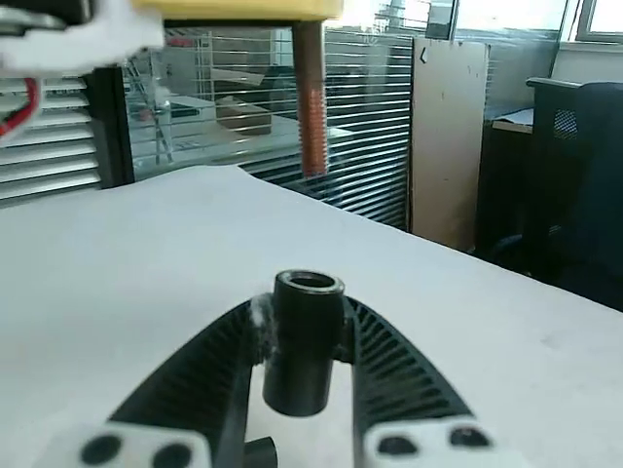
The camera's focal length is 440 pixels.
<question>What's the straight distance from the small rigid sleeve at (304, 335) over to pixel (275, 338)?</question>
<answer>Approx. 0.9 centimeters.</answer>
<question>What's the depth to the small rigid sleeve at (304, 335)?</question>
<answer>Approx. 12.1 centimeters.</answer>
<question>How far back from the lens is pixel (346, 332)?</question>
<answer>Approx. 12.4 centimeters.</answer>
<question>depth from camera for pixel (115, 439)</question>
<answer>Approx. 7.4 centimeters.</answer>
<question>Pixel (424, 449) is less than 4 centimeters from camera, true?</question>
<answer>No.</answer>
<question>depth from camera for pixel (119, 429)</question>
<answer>Approx. 7.7 centimeters.</answer>
